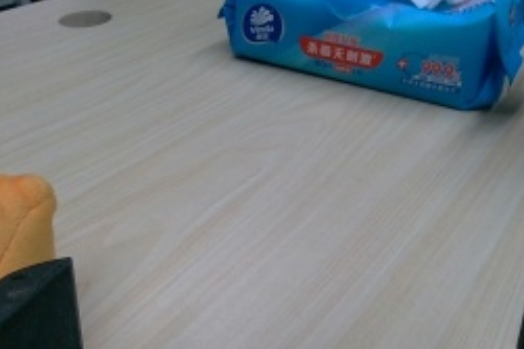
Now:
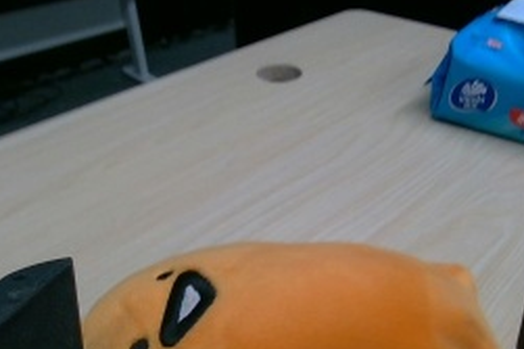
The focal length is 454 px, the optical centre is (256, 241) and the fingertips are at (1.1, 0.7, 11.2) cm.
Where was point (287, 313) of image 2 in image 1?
out of view
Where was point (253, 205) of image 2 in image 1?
out of view
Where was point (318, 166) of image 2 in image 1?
[82, 109]
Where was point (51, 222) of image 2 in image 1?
out of view
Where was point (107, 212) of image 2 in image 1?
out of view
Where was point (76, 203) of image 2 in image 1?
out of view
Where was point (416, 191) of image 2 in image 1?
[183, 129]
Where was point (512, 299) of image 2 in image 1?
[244, 237]
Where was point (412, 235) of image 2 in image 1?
[157, 174]
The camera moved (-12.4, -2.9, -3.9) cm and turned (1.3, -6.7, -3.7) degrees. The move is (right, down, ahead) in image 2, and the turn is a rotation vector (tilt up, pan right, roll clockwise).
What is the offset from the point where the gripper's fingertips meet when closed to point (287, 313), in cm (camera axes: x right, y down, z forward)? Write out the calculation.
In image 1: out of view, so can't triangulate
Depth ≈ 9.0 cm
Right of the camera = (x − centre x) × depth ÷ focal length = (287 − 256) × 9.0 ÷ 454 = 0.6 cm
Down from the camera = (y − centre y) × depth ÷ focal length = (313 − 241) × 9.0 ÷ 454 = 1.4 cm
From the fingertips = (right, down, depth) − fingertips = (0.6, 1.4, 9.0) − (1.1, 0.7, 11.2) = (-0.5, 0.7, -2.2) cm
Between the fingers? yes
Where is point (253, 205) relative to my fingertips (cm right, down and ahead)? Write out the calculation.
In image 1: out of view, so can't triangulate
Depth ≈ 32.2 cm
Right of the camera = (x − centre x) × depth ÷ focal length = (253 − 256) × 32.2 ÷ 454 = -0.2 cm
Down from the camera = (y − centre y) × depth ÷ focal length = (205 − 241) × 32.2 ÷ 454 = -2.6 cm
From the fingertips = (right, down, depth) − fingertips = (-0.2, -2.6, 32.2) − (1.1, 0.7, 11.2) = (-1.3, -3.3, 21.0) cm
Between the fingers? no
